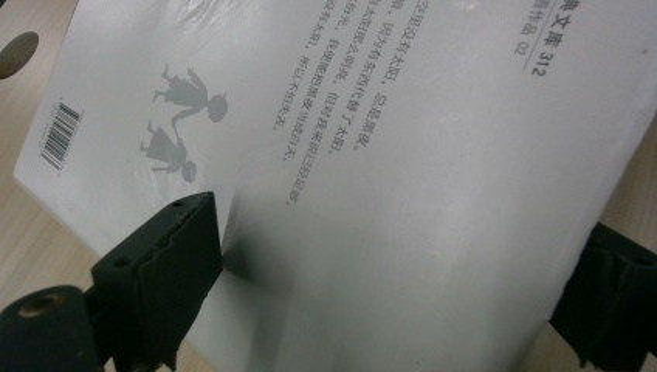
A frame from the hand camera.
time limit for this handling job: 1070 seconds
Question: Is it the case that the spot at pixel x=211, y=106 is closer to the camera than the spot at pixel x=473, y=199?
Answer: no

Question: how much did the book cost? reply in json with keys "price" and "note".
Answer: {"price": null, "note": "can't tell what was paid for it from the photo"}

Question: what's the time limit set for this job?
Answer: 1070 seconds

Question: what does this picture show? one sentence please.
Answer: a pale book with chinese text, a barcode and two grey child silhouettes lies on a light wooden surface, with dark gripper fingers at the lower edges of the view.

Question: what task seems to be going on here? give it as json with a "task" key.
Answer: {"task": "the gripper seems to be handling or reaching to grasp a book on a wooden surface"}

